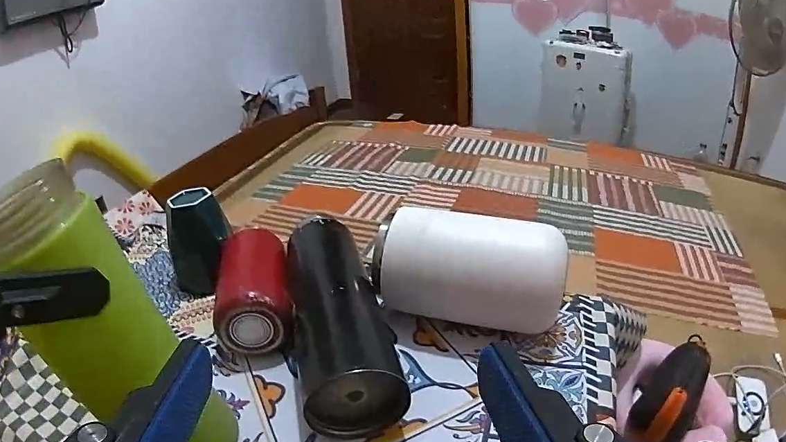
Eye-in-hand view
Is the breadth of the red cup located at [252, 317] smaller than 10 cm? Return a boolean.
true
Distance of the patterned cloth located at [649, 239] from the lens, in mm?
694
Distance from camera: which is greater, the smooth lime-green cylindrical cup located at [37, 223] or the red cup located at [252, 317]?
red cup
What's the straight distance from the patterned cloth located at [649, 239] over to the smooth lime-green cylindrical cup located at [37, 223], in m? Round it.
0.92
